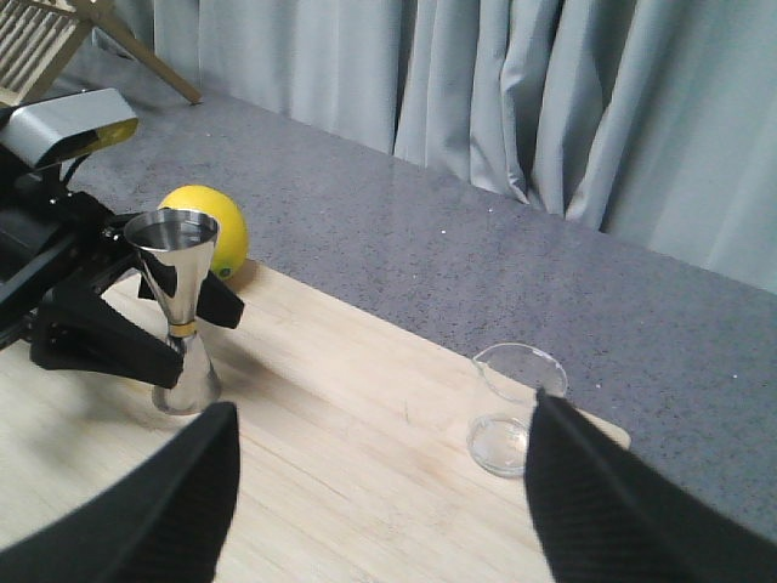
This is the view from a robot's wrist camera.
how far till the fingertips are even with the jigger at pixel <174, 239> About 20.5 cm along the axis.
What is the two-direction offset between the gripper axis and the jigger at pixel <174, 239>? You'd move 11.3 cm to the left and 2.0 cm down.
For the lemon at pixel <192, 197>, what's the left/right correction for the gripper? 14.8 cm to the left, roughly.
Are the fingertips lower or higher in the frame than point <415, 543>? In the frame, the fingertips appear higher than point <415, 543>.
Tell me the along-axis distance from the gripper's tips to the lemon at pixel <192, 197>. 35.0 cm ahead.
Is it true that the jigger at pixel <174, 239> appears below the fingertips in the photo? No.
